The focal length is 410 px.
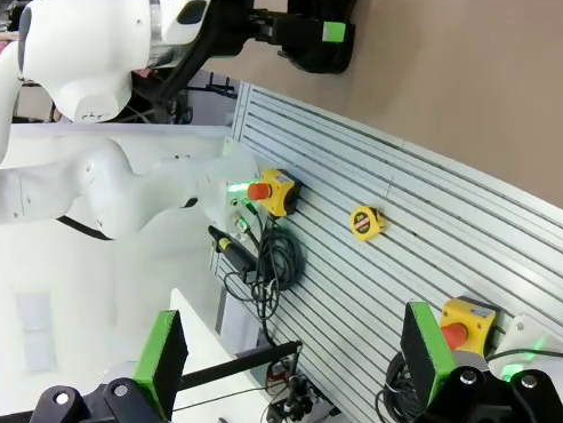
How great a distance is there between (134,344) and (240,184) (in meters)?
1.813

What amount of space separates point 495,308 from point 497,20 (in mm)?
401

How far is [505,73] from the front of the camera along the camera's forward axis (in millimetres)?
385

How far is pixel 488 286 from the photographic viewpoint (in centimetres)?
56.0

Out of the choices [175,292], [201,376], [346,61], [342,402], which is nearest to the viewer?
[346,61]

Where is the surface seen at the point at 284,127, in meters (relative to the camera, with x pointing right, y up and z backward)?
(0.007, 0.186, -0.908)

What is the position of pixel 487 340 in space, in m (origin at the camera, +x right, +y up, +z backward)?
(0.311, -0.198, -0.557)

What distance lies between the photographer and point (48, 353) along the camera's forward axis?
1987 millimetres

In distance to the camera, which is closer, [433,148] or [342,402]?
[433,148]

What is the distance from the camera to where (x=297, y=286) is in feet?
3.005

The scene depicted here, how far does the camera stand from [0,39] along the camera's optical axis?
141.2 cm

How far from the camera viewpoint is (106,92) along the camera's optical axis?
14.61 inches

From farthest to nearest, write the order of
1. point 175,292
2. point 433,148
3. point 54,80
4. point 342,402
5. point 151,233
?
point 151,233 > point 175,292 > point 342,402 > point 433,148 > point 54,80

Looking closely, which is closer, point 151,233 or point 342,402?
point 342,402

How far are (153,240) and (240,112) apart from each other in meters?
1.310

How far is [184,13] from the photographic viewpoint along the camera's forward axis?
0.329m

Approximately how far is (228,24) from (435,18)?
253 millimetres

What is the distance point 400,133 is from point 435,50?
115mm

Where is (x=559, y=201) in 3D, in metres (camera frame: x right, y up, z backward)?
(0.280, 0.007, -0.354)

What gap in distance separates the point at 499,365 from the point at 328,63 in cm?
50.0

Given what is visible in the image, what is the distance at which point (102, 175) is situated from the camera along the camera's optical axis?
761 millimetres

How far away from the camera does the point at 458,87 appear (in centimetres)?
43.4
